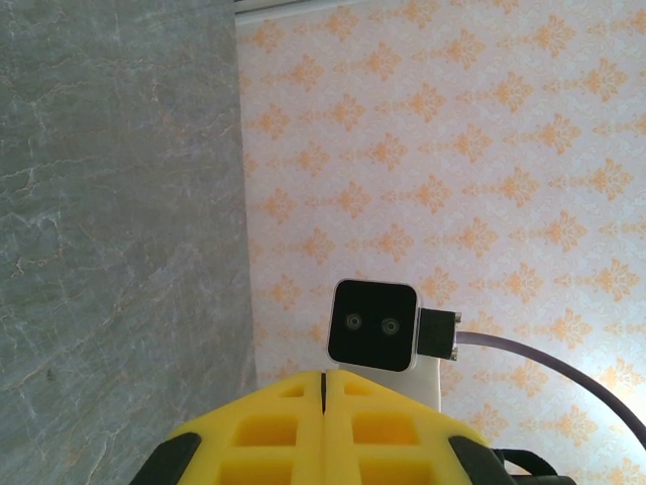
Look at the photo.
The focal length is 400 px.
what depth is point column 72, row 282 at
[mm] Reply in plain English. Roughly 279 millimetres from the viewpoint.
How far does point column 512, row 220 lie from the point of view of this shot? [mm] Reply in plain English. 592 millimetres, roughly.
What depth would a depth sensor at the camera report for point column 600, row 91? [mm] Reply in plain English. That's 563 millimetres.
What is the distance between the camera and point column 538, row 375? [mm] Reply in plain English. It's roughly 589 millimetres from the lens.
